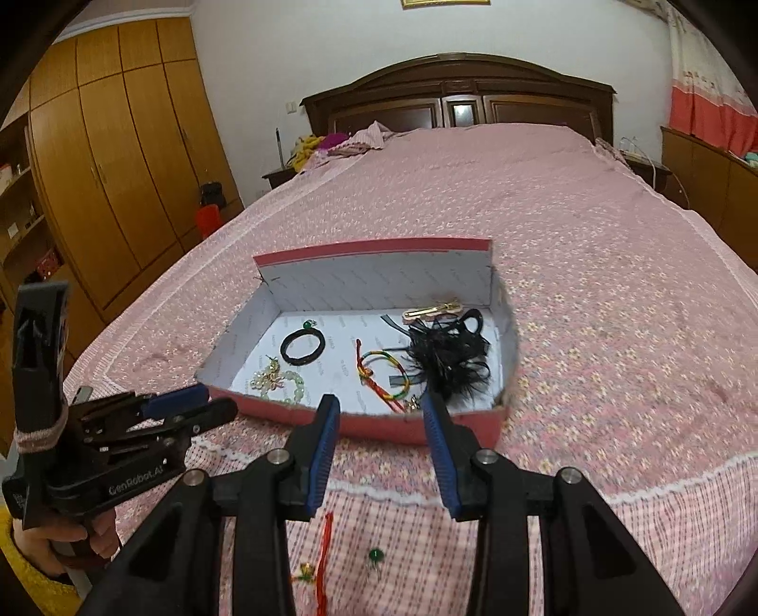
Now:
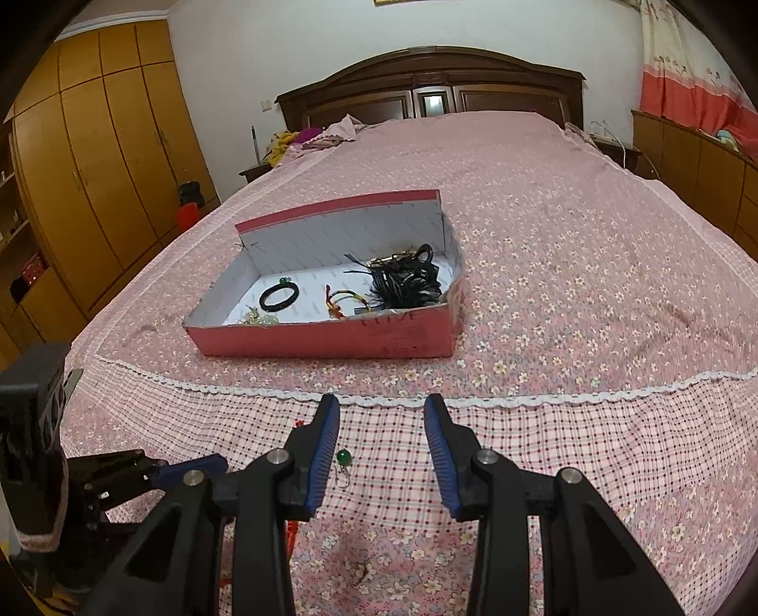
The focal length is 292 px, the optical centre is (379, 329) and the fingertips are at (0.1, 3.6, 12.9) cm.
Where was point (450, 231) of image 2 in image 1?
[501, 288]
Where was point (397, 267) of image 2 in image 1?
[442, 339]
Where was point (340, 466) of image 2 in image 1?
[371, 562]
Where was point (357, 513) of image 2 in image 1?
[387, 611]
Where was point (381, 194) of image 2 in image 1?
[423, 238]
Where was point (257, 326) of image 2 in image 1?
[280, 399]
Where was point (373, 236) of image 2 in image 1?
[412, 283]
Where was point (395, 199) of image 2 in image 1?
[440, 246]
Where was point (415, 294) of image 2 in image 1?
[462, 374]
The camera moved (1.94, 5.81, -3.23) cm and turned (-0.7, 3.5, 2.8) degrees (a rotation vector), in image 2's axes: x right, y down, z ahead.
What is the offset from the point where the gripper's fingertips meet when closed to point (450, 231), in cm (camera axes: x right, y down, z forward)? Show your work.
Same point in image 1: (501, 288)
Lens distortion: too large to triangulate
Estimated depth ≈ 28.1 cm
Right of the camera ≈ 7.2 cm
Down from the camera ≈ -10.1 cm
Offset = (right, down, depth) - fingertips = (7.2, -10.1, 28.1) - (0.1, 3.6, 12.9) = (7.1, -13.7, 15.2) cm
Between the fingers? no
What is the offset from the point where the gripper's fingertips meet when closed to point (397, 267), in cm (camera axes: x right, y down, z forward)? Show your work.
Same point in image 1: (442, 339)
Lens distortion: small
Without the rotation = (442, 339) rotated by (0.7, -3.5, -2.8) degrees = (424, 333)
Disparity in y = 333 - 267 = 66 px
Pixels from centre = 333 - 329 = 4 px
Depth = (focal length × move down - pixels from centre × move ahead) / disparity = (292 × 5.81 - 4 × (-3.23)) / 66 = (1696.52 - (-12.92)) / 66 = 1709.44 / 66 = 25.9 cm
Right of the camera = (x - centre x) × depth / focal length = (397 - 379) × 25.9 / 292 = 1.6 cm
Down from the camera = (y - centre y) × depth / focal length = (267 - 329) × 25.9 / 292 = -5.5 cm
Offset = (right, down, depth) - fingertips = (1.6, -5.5, 25.9) - (0.1, 3.6, 12.9) = (1.5, -9.1, 13.0) cm
Between the fingers? no
